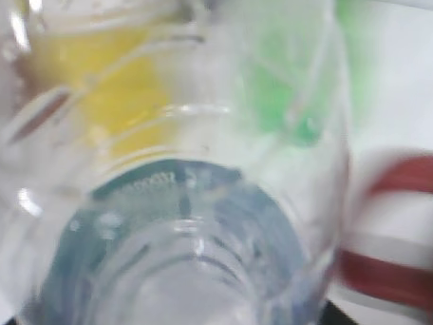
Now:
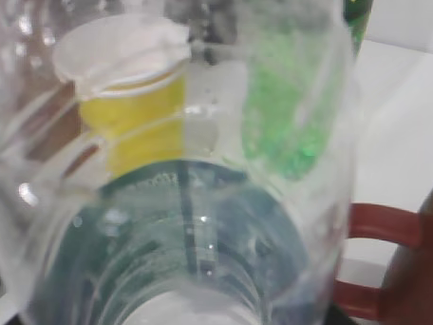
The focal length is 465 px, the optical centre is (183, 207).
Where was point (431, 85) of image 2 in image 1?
[431, 39]
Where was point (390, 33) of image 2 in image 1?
out of view
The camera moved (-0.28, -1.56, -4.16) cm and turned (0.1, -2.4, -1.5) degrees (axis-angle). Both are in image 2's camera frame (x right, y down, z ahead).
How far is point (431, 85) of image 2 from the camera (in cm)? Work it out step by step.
In image 1: (431, 39)
Lens distortion: small
Without the rotation = (431, 39) rotated by (-0.1, 2.4, 1.5) degrees = (461, 43)
Parallax in y = 43 - 85 = -42 px
Pixels from centre = 43 - 207 = -164 px
Depth = (focal length * move down - pixels from centre * move ahead) / parallax = (465 * (-1.56) - (-164) * (-4.16)) / (-42) = (-725.4 - 682.24) / (-42) = -1407.64 / (-42) = 33.5 cm
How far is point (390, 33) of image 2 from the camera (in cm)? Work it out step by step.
In image 1: out of view, so can't triangulate
Depth ≈ 37.1 cm
